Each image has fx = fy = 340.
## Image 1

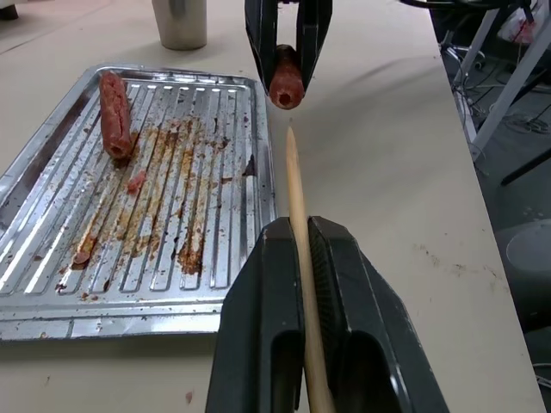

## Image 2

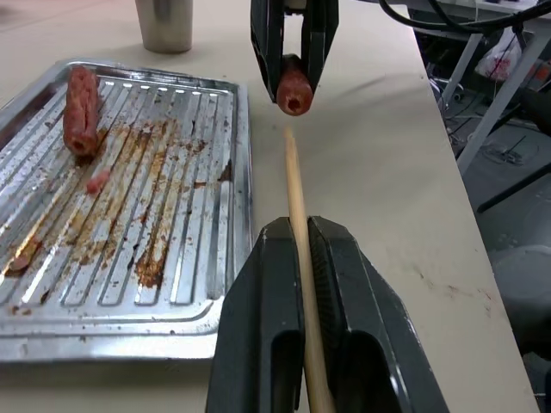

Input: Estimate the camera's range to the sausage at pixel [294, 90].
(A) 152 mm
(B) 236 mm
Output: A
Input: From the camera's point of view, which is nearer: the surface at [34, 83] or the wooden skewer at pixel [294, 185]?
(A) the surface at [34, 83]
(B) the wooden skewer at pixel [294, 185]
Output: B
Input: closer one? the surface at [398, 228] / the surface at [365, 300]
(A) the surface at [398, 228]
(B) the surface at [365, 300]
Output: B
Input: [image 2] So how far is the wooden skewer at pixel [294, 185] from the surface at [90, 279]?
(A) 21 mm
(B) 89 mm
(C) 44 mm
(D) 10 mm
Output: B
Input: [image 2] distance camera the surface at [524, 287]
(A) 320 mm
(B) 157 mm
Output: A
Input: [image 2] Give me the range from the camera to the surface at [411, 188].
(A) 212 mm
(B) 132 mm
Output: A
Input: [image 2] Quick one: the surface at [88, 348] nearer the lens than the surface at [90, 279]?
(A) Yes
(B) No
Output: A
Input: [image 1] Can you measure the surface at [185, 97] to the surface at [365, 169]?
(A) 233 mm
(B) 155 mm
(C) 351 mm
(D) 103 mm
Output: B
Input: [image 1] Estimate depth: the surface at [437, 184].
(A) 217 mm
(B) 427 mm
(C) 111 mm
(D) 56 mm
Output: A
